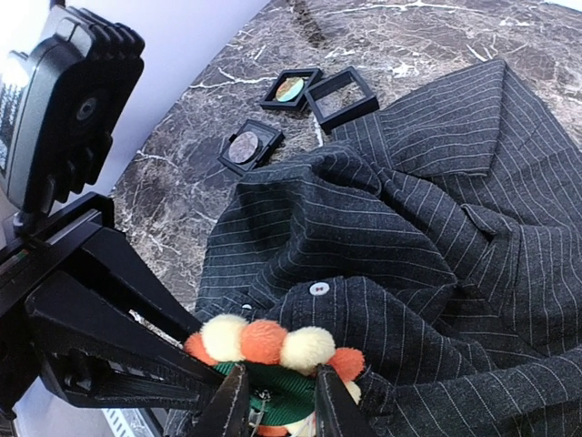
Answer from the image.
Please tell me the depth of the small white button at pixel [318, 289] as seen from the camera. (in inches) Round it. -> 7 inches
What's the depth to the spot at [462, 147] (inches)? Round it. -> 9 inches
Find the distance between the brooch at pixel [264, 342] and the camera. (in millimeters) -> 87 millimeters
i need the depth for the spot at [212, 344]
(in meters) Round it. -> 0.09 meters
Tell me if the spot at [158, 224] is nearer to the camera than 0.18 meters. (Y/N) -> N
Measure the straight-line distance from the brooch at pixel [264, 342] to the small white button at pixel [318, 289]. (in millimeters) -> 94 millimeters
